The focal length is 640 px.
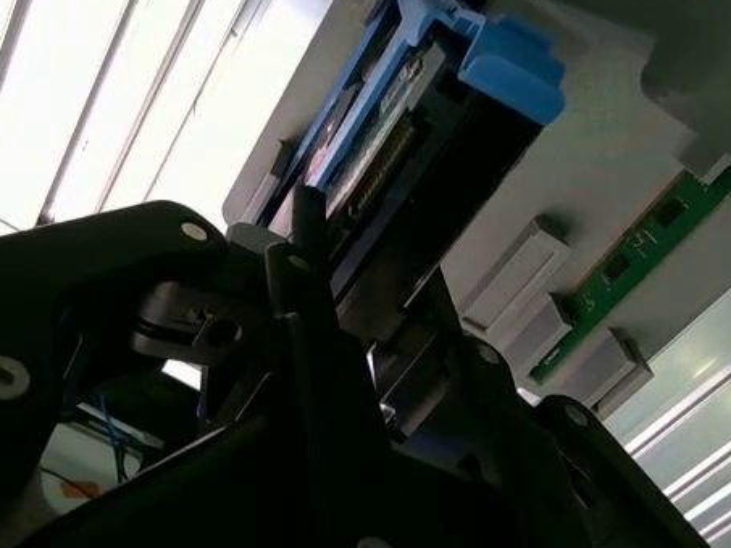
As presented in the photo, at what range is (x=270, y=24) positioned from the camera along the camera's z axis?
25.2 centimetres

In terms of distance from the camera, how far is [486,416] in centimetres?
10.3

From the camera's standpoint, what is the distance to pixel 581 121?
0.259 meters

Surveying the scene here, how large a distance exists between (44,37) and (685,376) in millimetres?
332

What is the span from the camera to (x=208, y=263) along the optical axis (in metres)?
0.109

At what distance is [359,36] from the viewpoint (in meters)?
0.244

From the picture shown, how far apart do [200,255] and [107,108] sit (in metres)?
0.194

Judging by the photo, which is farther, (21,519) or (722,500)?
(722,500)

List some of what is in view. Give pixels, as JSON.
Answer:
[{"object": "disk", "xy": [413, 86]}]

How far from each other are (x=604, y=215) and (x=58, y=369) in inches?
9.71

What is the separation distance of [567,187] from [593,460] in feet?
0.577

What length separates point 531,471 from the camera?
0.091 m

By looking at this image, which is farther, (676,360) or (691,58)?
(676,360)

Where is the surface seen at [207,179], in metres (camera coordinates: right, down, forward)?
(-0.071, -0.042, 0.282)

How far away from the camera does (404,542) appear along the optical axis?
0.230 feet

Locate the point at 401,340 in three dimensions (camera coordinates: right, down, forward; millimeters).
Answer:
(8, 15, 141)

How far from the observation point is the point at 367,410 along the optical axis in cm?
8.7

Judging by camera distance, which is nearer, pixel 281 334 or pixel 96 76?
pixel 281 334
